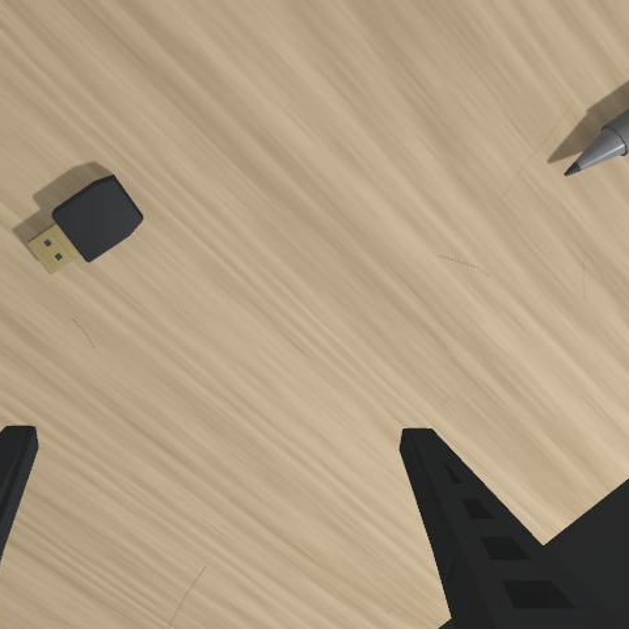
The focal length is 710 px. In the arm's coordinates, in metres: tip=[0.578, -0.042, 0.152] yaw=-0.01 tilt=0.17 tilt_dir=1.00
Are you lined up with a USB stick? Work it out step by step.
USB stick: pixel (87, 224)
Where the gripper would land: (187, 253)
Error right in the picture ≈ -0.031 m
Error up in the picture ≈ 0.012 m
Picture right, in the arm's axes = (cos(yaw), sin(yaw)) = (cos(-0.01), sin(-0.01)) = (1.000, -0.010)
Picture up, in the arm's axes = (-sin(yaw), cos(yaw)) = (0.010, 1.000)
Move = error right × picture right + error up × picture up = -0.031 × (1.000, -0.010) + 0.012 × (0.010, 1.000) = (-0.031, 0.012) m
Target = tip + move = (0.578, -0.042) + (-0.031, 0.012) = (0.547, -0.030) m
Distance to move = √((-0.031)² + 0.012²) = 0.033 m
Lined up (within 0.02 m)? 0.033 ≥ 0.02, so no
